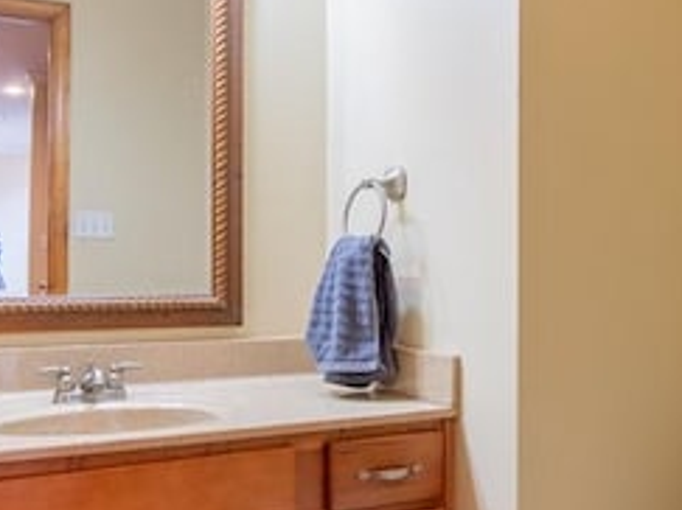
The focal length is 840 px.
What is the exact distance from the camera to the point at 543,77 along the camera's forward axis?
154 centimetres

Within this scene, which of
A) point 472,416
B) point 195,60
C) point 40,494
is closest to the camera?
point 40,494

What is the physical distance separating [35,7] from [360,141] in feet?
2.57

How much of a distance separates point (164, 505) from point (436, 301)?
68 cm

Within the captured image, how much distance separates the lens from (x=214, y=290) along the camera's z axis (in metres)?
2.01

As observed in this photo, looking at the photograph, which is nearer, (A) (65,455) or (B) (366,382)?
(A) (65,455)

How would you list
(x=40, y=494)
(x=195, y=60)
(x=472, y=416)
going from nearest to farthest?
(x=40, y=494), (x=472, y=416), (x=195, y=60)

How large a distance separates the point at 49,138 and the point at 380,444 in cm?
97

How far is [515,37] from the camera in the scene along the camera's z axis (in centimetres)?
153

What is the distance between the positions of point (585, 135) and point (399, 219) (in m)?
0.46

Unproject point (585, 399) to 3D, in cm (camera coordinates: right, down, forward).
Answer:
(46, 27, 158)

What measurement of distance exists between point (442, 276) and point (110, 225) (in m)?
0.76

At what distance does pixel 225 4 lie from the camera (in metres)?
2.02

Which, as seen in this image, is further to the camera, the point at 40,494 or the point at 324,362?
the point at 324,362

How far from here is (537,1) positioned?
1.54m

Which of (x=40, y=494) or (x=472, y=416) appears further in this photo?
(x=472, y=416)

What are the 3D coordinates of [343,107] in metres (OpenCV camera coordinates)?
(0.01, -0.36, 2.10)

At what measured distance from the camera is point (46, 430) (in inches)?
64.8

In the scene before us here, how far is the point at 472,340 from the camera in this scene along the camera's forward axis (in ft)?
5.37

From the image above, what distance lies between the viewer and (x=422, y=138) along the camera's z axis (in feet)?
5.89

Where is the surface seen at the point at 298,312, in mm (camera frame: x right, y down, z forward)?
(-106, 145, 2099)

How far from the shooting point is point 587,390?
1588 millimetres

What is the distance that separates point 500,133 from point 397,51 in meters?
0.43
